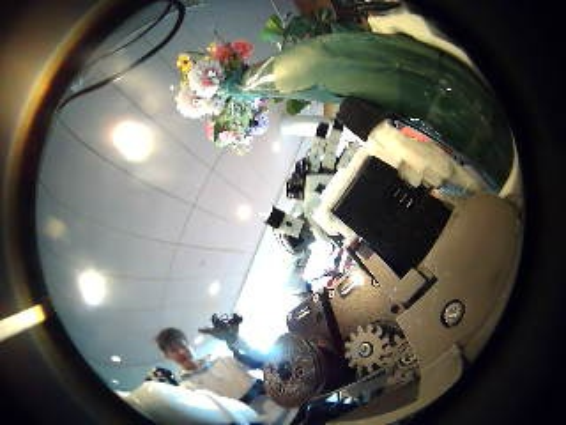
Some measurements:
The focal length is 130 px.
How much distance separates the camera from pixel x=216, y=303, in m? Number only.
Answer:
2.39
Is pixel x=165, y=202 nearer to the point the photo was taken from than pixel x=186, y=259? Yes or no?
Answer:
Yes.
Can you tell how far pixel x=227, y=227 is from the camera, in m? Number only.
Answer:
2.35
